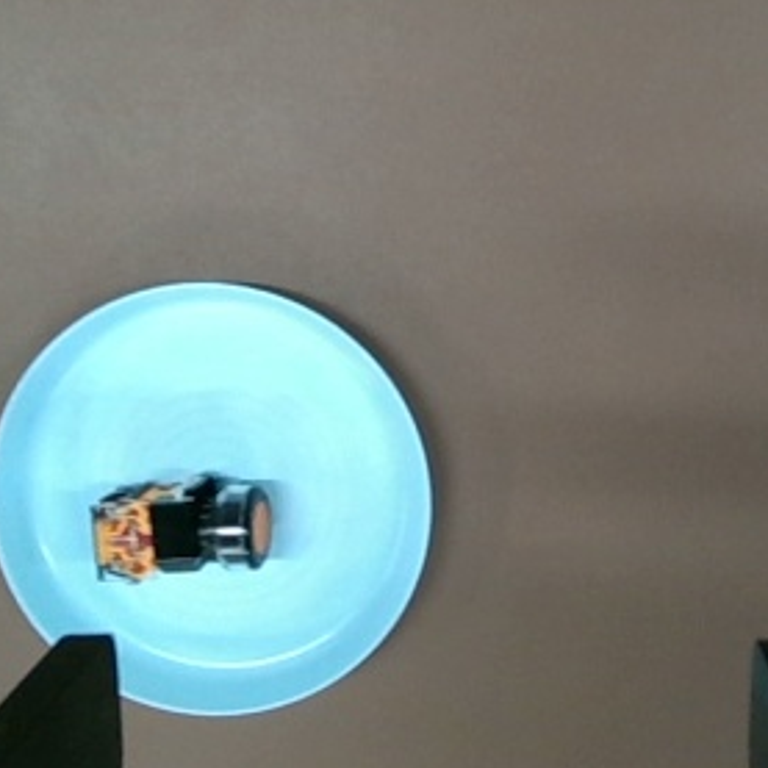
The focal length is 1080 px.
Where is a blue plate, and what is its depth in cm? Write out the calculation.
Location: (181, 378)
Edge pixels: (31, 365), (392, 627)
Span in pixels = sqrt((392 - 31)^2 + (627 - 365)^2) = 446 px
True span ≈ 18.6 cm
Distance = focal length * true span / span in pixels = 1080 * 18.6 / 446 = 45.0 cm
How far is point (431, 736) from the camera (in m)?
0.476
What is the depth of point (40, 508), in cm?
45.9
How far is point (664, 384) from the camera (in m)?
0.459
